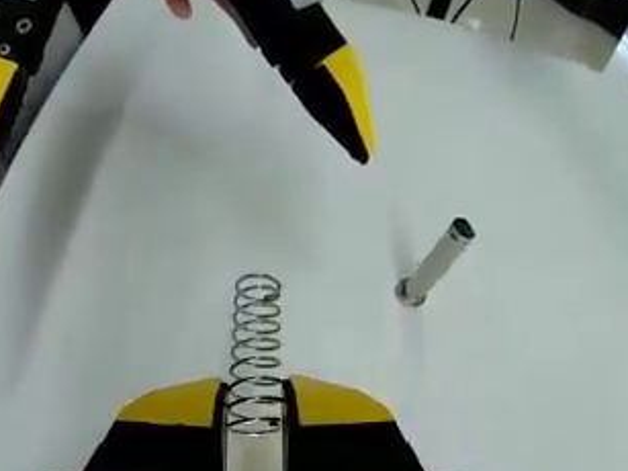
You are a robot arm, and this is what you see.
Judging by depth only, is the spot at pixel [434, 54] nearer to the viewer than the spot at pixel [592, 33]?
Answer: yep
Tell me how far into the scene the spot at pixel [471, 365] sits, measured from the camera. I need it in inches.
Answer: around 8.0 in
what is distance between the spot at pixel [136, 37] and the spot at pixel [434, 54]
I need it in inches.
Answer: around 11.0 in
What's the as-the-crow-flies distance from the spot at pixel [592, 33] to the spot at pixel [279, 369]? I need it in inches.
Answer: around 194.9 in
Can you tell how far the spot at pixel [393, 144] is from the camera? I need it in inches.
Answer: around 11.3 in
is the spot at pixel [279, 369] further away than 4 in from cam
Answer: yep
